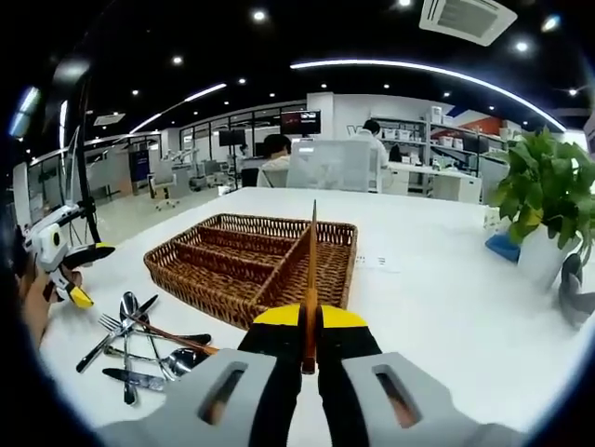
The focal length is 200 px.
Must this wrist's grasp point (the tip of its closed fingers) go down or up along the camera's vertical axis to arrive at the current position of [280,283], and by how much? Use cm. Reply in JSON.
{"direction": "down", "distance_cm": 3.9}

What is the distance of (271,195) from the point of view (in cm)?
85.2

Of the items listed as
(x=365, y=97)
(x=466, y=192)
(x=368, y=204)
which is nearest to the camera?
(x=368, y=204)

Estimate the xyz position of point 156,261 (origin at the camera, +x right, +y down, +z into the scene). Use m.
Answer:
(-0.289, 0.086, 0.286)

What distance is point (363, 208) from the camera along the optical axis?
0.668 metres

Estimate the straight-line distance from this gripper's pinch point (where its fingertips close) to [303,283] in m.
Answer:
0.169

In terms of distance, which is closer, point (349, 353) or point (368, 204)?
point (349, 353)

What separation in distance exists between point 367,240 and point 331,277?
17.0 centimetres

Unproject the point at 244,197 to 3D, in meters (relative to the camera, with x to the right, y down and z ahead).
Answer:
(-0.276, -0.081, 0.830)

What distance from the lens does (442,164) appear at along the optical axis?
2565 millimetres

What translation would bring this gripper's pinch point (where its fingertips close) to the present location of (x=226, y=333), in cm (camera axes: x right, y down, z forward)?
(-11.3, 9.1, 6.9)

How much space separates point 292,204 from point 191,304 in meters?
0.527

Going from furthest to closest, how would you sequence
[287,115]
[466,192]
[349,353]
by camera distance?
[287,115], [466,192], [349,353]

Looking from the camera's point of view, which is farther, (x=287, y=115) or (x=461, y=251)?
(x=287, y=115)

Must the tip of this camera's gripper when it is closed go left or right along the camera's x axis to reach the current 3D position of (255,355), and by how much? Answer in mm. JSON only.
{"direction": "left", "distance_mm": 31}

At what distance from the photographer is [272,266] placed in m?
0.265

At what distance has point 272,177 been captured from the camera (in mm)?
1698

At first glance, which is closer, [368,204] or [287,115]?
[368,204]

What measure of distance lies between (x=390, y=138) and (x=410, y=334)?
470.1 centimetres

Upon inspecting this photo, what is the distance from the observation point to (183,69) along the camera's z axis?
227.6cm

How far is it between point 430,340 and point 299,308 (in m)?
0.198

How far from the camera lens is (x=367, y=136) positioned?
6.771ft

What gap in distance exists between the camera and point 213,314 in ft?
0.717

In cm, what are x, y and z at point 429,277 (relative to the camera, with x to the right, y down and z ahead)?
(21.4, 10.9, 28.6)

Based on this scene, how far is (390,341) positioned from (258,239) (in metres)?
0.281

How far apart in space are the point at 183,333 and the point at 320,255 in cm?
27.2

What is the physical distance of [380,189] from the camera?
6.919 ft
